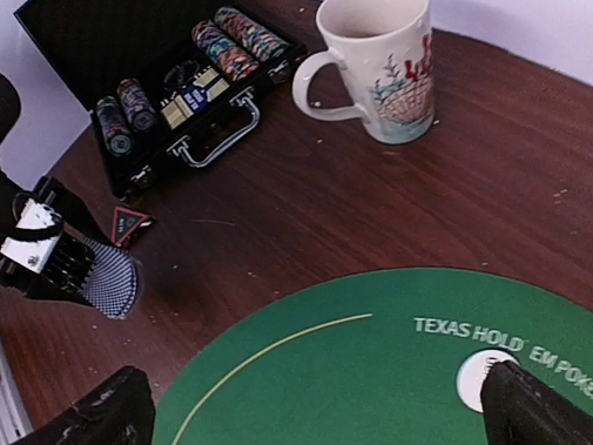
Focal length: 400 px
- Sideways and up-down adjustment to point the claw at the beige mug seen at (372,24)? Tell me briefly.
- I'd say 54 mm to the right and 82 mm up.
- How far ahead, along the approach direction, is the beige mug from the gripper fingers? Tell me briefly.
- It's 305 mm.
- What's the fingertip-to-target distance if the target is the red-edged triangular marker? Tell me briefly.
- The fingertips are 407 mm from the red-edged triangular marker.
